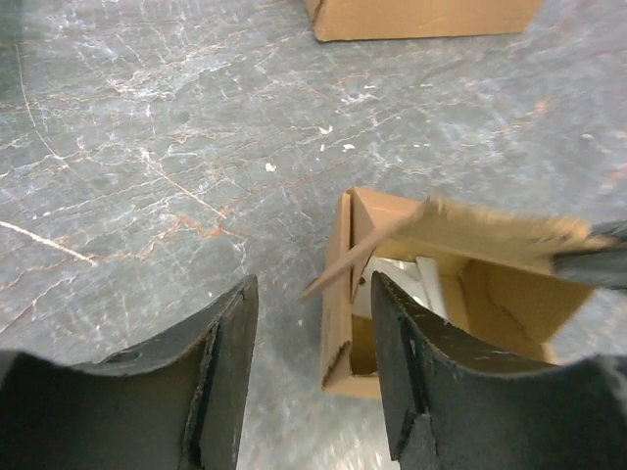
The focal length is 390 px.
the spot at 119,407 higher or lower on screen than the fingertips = lower
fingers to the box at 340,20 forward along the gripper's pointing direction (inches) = 12
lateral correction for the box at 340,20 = right
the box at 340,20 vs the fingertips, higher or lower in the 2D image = higher
